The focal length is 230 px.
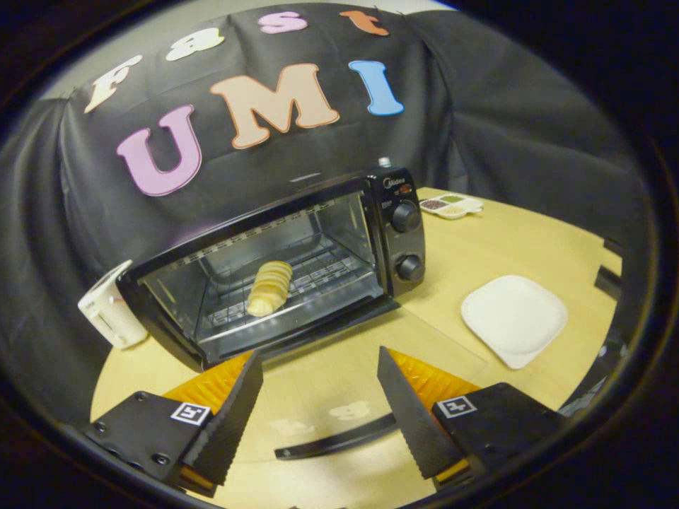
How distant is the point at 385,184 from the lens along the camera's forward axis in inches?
9.39

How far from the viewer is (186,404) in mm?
56

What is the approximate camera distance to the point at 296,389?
22.7 cm

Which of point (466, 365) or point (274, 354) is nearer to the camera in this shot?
point (466, 365)

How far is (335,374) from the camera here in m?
0.24

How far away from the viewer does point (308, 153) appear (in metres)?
0.67

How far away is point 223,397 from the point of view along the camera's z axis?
0.246 feet

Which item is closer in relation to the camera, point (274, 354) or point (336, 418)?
point (336, 418)

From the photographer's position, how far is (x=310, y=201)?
0.22 m

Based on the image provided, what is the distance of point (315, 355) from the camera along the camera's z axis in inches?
10.71

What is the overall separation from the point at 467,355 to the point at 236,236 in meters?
0.29

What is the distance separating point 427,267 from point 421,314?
5.01 inches

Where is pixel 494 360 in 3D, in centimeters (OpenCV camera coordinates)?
(18.2, 13.4, 19.4)

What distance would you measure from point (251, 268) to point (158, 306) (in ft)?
0.75

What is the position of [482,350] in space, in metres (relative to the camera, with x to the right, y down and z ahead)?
(0.173, 0.126, 0.212)

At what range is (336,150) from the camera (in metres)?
0.70

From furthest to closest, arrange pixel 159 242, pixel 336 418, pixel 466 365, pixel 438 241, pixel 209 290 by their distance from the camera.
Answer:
pixel 159 242 → pixel 438 241 → pixel 209 290 → pixel 466 365 → pixel 336 418

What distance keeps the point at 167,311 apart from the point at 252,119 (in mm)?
667

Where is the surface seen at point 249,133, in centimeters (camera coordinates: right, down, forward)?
(-26.5, -43.0, 58.1)

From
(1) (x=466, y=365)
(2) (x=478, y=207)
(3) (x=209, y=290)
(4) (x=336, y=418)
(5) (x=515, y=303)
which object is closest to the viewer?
(4) (x=336, y=418)

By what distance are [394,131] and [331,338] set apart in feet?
2.68

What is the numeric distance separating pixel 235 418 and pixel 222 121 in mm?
786
